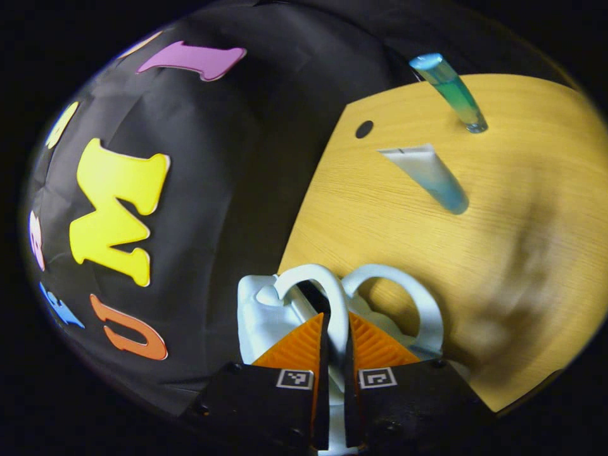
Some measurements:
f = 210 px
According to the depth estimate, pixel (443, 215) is 216 millimetres from the camera.
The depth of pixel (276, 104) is 419 millimetres.
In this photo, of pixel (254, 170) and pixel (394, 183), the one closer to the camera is pixel (394, 183).
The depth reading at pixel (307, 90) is 436 millimetres.
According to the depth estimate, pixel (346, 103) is 492 millimetres from the camera.
